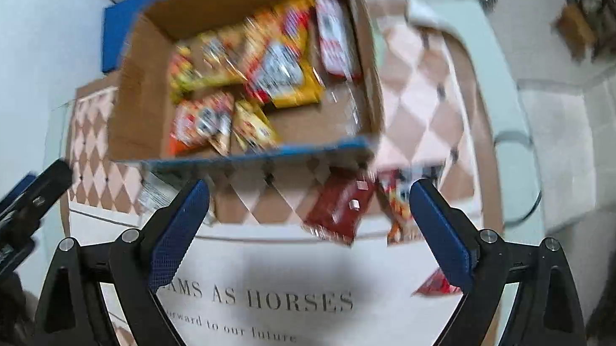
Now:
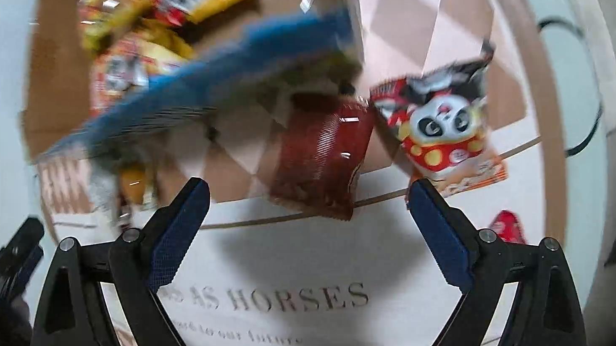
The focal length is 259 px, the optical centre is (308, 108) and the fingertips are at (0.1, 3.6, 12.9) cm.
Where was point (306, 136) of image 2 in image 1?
[333, 192]
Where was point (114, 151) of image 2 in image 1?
[178, 172]
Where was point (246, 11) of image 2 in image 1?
[311, 107]
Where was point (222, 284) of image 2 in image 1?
[244, 285]
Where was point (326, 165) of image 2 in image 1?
[342, 210]
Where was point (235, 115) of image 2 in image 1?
[289, 170]
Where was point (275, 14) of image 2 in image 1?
[329, 114]
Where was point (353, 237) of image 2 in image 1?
[350, 259]
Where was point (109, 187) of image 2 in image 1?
[169, 197]
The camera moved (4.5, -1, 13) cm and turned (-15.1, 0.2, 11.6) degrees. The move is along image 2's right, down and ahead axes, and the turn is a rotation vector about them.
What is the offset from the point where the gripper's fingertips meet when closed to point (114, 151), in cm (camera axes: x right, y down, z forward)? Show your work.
Same point in image 1: (178, 172)
Lens distortion: too large to triangulate
Estimated depth ≈ 23.1 cm
Right of the camera ≈ -22.1 cm
Down from the camera ≈ 4.9 cm
Offset = (right, down, depth) − fingertips = (-22.1, 4.9, 23.1) − (0.1, 3.6, 12.9) = (-22.2, 1.3, 10.2) cm
Between the fingers? no
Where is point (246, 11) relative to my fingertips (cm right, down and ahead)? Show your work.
Same point in image 1: (311, 107)
Lens distortion: too large to triangulate
Estimated depth ≈ 20.2 cm
Right of the camera ≈ -5.2 cm
Down from the camera ≈ -8.1 cm
Offset = (right, down, depth) − fingertips = (-5.2, -8.1, 20.2) − (0.1, 3.6, 12.9) = (-5.3, -11.7, 7.3) cm
Between the fingers? no
